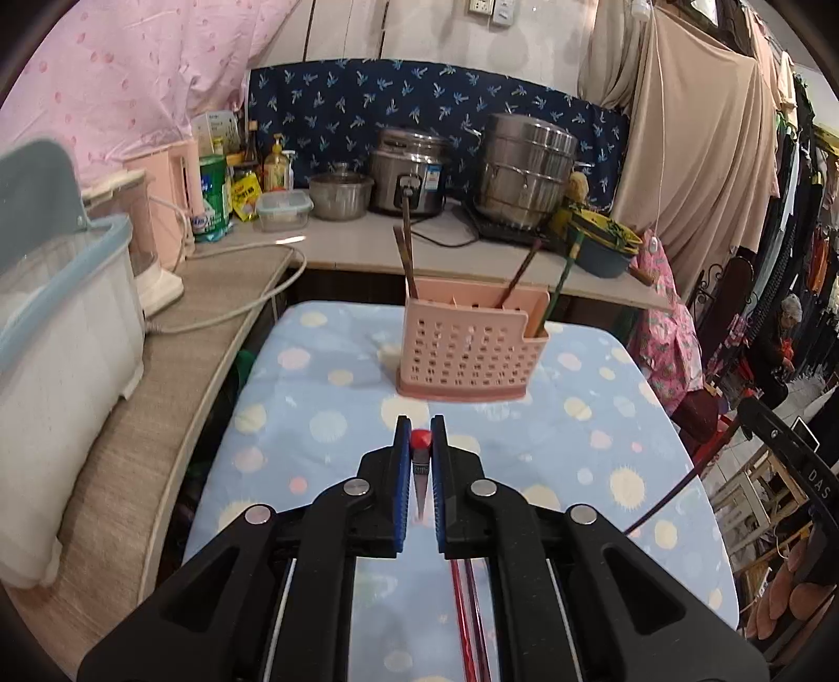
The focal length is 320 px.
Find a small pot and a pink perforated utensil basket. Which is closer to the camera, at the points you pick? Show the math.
Small pot: at (339, 195), depth: about 77.1 cm
Pink perforated utensil basket: at (464, 351), depth: about 37.8 cm
Compare the depths: 37.8 < 77.1
Closer: pink perforated utensil basket
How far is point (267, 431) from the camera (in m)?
0.34
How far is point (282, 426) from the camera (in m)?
0.35
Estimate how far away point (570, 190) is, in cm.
88.8
